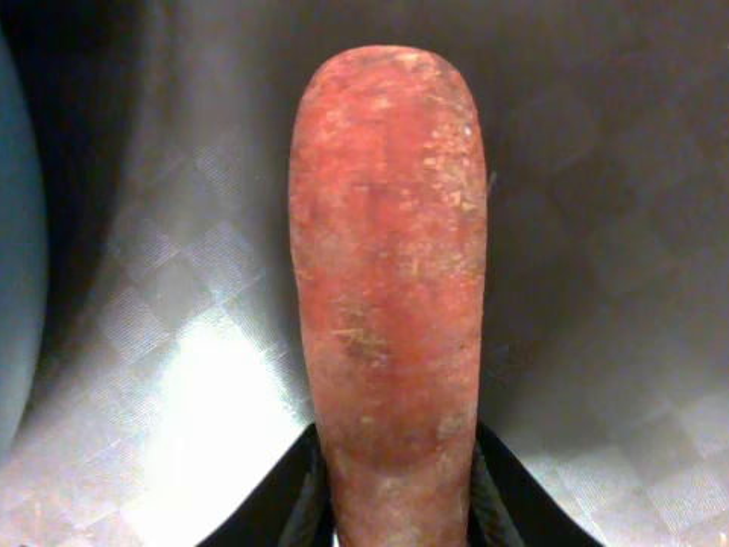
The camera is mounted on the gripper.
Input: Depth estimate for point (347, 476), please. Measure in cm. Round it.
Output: 8 cm.
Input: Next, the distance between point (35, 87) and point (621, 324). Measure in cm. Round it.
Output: 11 cm.
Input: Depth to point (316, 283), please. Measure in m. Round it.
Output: 0.07 m.
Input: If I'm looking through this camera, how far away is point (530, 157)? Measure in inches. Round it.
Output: 3 in.
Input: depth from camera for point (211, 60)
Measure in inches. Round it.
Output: 3 in.
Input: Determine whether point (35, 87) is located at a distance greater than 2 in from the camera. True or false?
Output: True.
